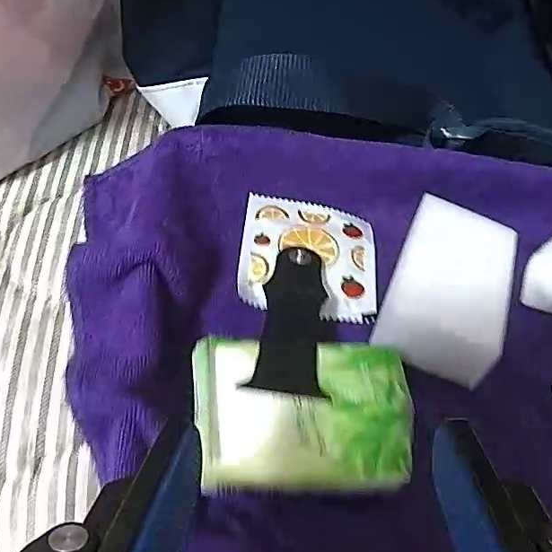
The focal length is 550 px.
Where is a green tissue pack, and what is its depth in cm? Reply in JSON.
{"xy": [303, 431], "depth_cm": 18.3}
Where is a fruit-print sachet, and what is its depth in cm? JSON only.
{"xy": [352, 251], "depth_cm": 26.7}
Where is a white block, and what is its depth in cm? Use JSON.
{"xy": [451, 287], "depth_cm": 22.7}
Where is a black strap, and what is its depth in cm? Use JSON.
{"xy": [290, 332], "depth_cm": 20.9}
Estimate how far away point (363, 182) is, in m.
0.275
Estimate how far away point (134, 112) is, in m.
0.319
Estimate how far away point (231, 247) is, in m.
0.255
